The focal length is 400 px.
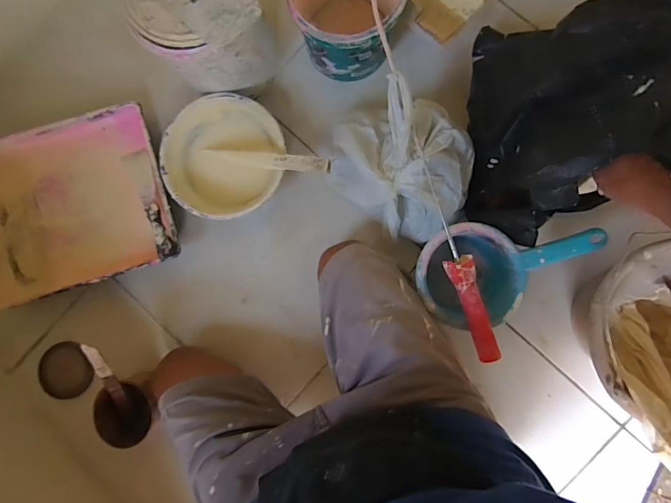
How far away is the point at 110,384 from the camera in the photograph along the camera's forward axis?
622 millimetres

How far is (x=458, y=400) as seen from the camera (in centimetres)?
48.0

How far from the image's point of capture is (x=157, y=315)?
0.711m

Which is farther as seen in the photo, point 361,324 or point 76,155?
point 76,155

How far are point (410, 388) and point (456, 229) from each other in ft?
0.736

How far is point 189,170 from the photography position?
2.234 ft

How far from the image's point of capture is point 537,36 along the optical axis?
0.528 m

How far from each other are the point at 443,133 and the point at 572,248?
0.764 feet

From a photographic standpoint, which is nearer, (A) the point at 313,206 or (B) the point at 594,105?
(B) the point at 594,105

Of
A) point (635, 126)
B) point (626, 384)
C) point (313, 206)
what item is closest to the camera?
point (635, 126)

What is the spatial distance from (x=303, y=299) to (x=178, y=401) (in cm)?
25.2

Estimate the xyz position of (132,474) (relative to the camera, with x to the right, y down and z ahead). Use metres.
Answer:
(-0.364, 0.398, 0.733)

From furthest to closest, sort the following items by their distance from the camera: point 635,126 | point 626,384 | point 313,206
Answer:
1. point 313,206
2. point 626,384
3. point 635,126

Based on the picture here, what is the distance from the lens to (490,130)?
59.7 cm

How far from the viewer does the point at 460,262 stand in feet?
1.743

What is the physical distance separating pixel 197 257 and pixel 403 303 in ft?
1.177

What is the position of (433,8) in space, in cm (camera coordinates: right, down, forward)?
(14.2, -35.2, 56.9)

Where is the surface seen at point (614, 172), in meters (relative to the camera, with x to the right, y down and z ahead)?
(0.312, -0.090, 0.455)

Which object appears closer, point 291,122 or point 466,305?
point 466,305

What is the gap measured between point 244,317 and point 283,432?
243 millimetres

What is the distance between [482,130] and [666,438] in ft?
1.457

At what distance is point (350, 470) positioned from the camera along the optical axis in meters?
0.355

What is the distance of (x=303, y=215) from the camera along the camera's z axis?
69.0 cm
